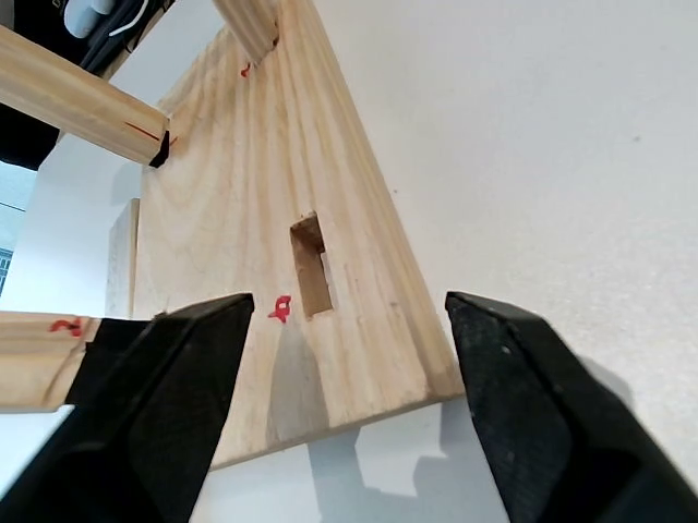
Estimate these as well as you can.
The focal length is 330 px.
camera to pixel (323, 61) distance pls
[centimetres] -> 14.7 cm
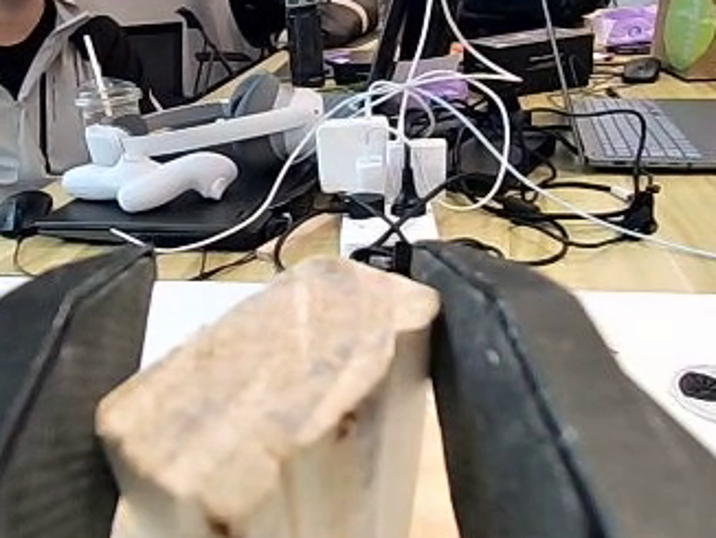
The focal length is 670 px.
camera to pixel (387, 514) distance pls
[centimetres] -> 9.1 cm
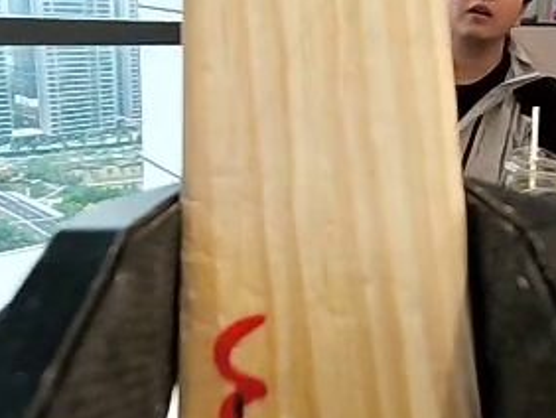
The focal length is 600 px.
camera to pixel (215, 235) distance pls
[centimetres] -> 8.6 cm
